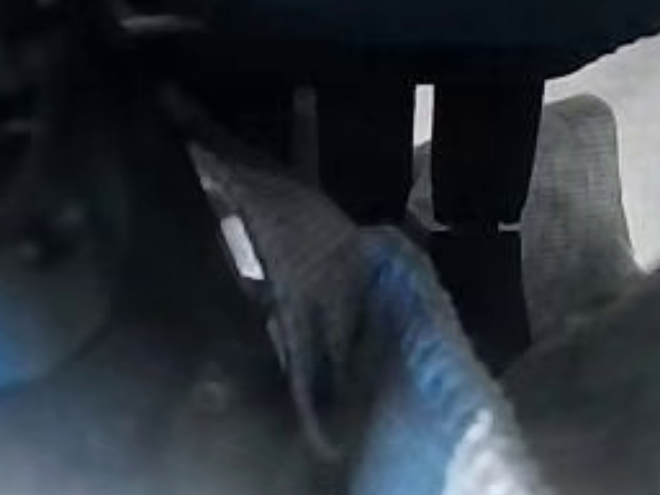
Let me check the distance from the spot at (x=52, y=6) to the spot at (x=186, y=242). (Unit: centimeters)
Looks like 2.7 cm.
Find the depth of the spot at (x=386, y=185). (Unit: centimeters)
Roughly 14.1 cm from the viewpoint.
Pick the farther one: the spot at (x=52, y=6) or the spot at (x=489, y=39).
Probably the spot at (x=489, y=39).
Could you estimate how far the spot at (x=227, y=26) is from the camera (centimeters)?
Close to 7.1 cm.
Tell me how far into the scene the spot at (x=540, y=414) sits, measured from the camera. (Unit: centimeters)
I'd estimate 9.8 cm.
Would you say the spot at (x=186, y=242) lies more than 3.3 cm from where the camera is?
yep
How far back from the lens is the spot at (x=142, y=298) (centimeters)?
Looks like 7.7 cm.
